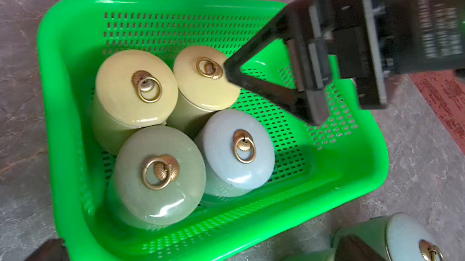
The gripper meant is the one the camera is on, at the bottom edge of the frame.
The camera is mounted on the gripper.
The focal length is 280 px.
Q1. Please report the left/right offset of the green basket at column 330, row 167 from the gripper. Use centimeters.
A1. 17.8 centimeters right.

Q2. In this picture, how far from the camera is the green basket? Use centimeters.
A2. 38.6 centimeters.

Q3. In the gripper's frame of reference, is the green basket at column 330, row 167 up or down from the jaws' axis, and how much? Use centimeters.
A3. 17.3 centimeters down.

